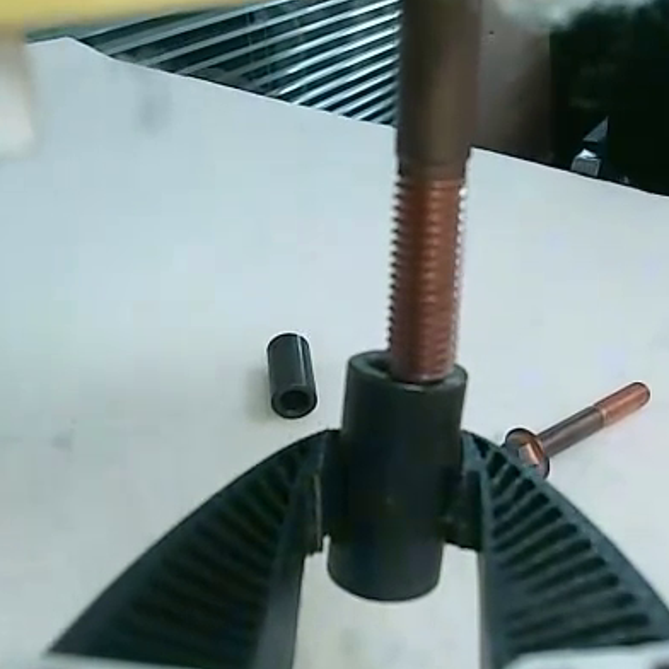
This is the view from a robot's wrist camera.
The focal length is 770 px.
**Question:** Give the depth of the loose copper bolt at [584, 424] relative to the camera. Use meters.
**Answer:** Maybe 0.292 meters.

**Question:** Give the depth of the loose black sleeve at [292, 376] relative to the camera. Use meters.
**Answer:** Maybe 0.308 meters.

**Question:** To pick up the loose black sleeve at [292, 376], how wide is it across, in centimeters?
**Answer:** Roughly 1.8 centimeters.

